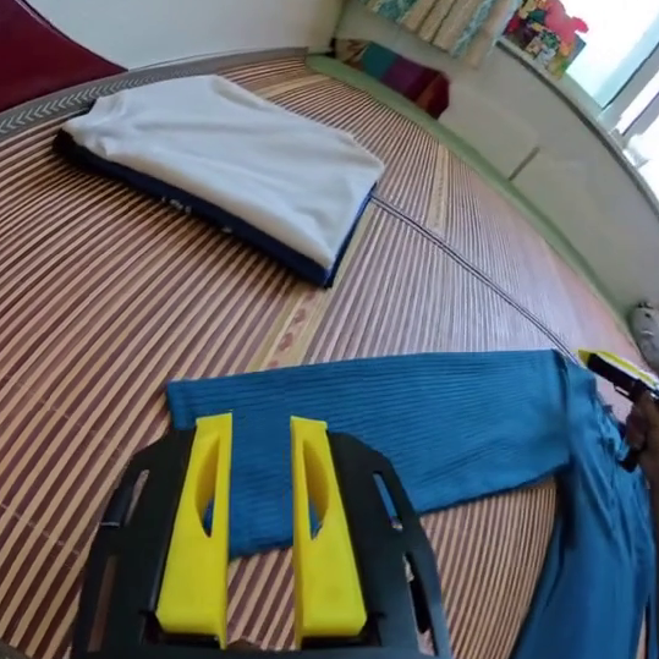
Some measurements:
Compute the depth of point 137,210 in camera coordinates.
29.9cm
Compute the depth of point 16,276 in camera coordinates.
19.9cm
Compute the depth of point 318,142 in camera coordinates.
42.7cm
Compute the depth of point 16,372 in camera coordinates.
16.3cm
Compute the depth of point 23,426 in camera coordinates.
14.9cm
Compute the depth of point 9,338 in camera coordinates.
17.2cm
